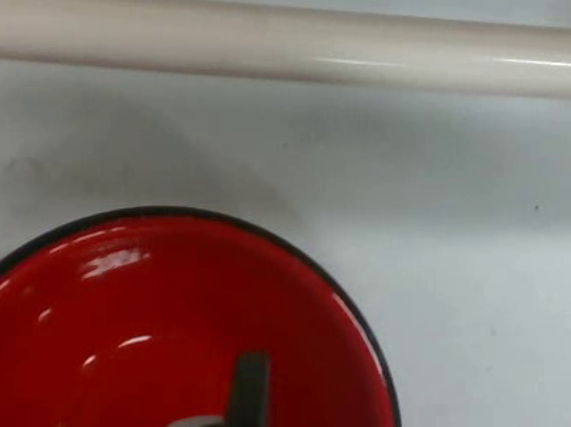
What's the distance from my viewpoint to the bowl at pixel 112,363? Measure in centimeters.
32.1 centimeters
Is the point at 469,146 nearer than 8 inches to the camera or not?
no
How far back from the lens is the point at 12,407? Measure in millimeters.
299 millimeters
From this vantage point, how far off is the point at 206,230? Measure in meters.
0.283 meters
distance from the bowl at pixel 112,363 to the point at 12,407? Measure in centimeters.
3.9 centimeters
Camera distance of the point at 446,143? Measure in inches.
14.3 inches
